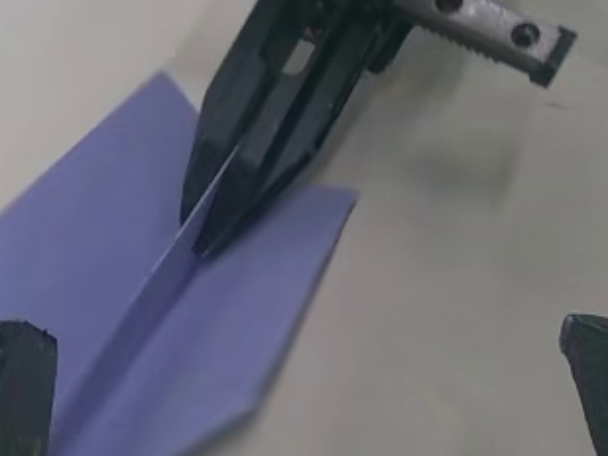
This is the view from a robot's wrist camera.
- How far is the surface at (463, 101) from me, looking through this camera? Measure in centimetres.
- around 23 cm
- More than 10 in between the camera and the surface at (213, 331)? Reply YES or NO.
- NO
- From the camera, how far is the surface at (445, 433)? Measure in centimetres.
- around 17 cm
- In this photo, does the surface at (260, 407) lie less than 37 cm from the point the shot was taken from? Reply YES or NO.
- YES
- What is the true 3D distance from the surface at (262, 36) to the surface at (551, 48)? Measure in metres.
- around 0.07 m
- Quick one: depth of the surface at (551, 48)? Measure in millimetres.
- around 170 mm
